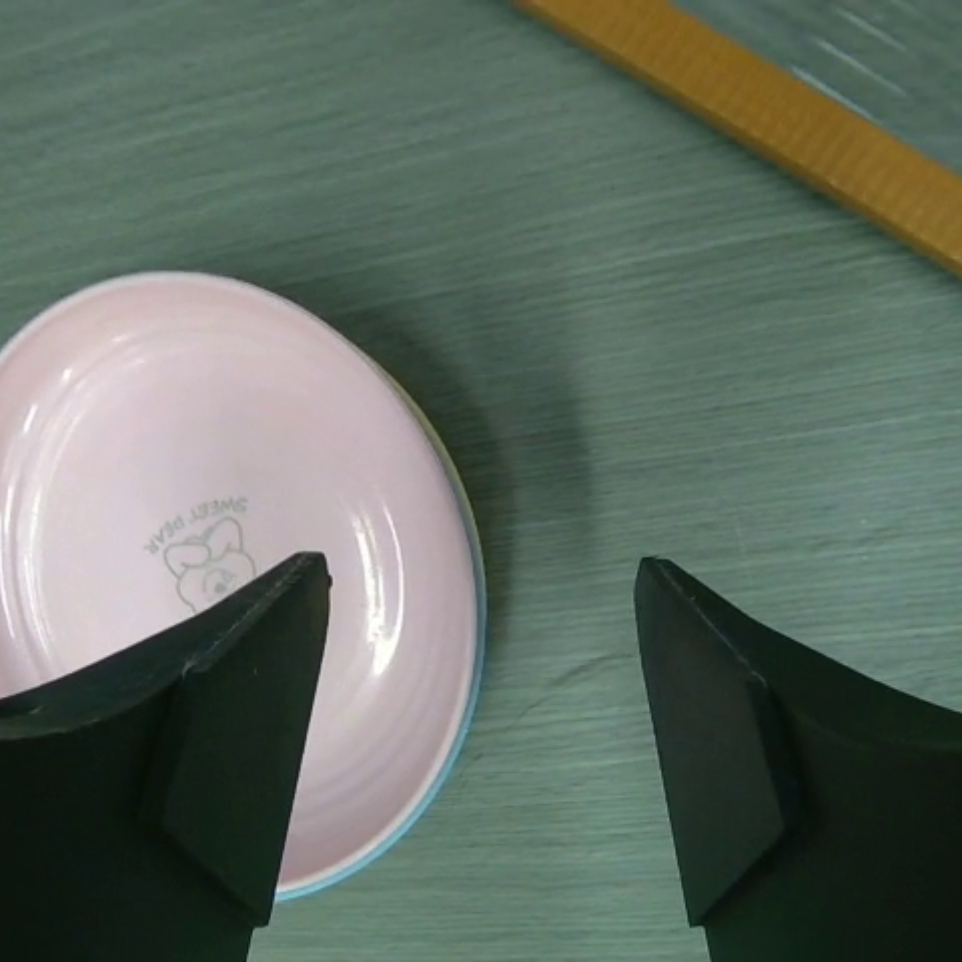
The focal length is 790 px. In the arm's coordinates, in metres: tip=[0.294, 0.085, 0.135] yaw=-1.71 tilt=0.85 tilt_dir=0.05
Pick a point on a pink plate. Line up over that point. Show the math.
Pink plate: pixel (175, 431)
Going straight down, the gripper lands at: (556, 517)
Offset right in the picture ≈ -0.123 m
Offset up in the picture ≈ 0.028 m
Picture right, in the arm's axes = (cos(yaw), sin(yaw)) = (cos(-1.71), sin(-1.71)) = (-0.139, -0.990)
Picture up, in the arm's axes = (-sin(yaw), cos(yaw)) = (0.990, -0.139)
Move = offset right × picture right + offset up × picture up = -0.123 × (-0.139, -0.990) + 0.028 × (0.990, -0.139) = (0.045, 0.118) m
Goal = tip + move = (0.294, 0.085) + (0.045, 0.118) = (0.339, 0.203) m
Distance to move = √(0.045² + 0.118²) = 0.126 m
Lined up before moving (within 0.02 m)? 0.126 ≥ 0.02, so no
